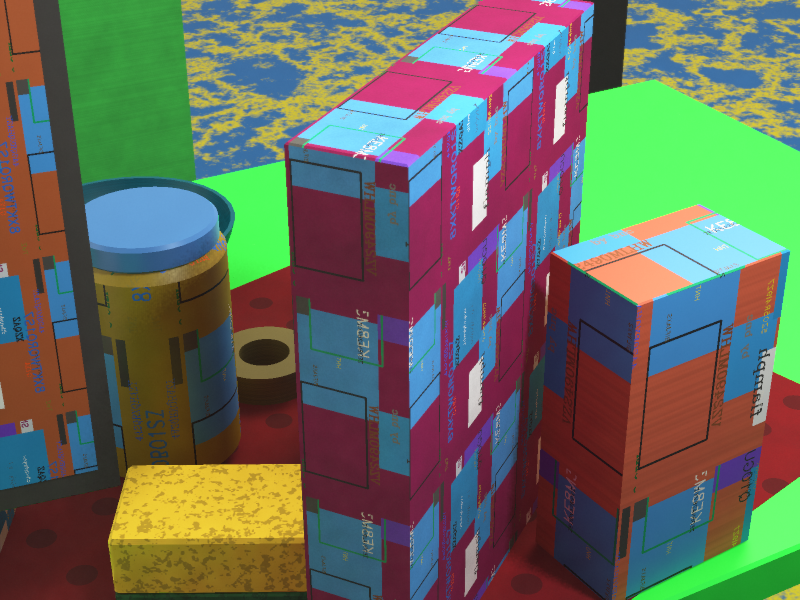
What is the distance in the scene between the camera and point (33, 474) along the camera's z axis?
60.0 cm

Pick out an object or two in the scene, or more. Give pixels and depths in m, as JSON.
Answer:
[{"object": "box", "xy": [655, 396], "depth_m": 0.650}]

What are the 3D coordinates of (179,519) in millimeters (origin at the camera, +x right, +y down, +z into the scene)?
(-110, 110, 701)

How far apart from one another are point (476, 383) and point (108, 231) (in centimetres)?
22.7

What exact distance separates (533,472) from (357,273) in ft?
0.818

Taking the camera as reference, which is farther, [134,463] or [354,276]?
[134,463]

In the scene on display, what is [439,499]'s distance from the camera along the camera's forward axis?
0.617 m

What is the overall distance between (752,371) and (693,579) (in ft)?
0.382

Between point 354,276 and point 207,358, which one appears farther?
point 207,358

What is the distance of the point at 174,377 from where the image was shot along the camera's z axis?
755 mm

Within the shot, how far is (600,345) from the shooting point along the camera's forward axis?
2.124ft

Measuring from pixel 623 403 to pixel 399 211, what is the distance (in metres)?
0.181

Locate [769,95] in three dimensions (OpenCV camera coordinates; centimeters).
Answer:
(78.1, -43.2, 296.7)

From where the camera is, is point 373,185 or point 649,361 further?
point 649,361

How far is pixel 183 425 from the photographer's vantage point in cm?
77.1

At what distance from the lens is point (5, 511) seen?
751 mm

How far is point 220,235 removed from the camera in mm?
770

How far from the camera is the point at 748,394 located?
691 millimetres
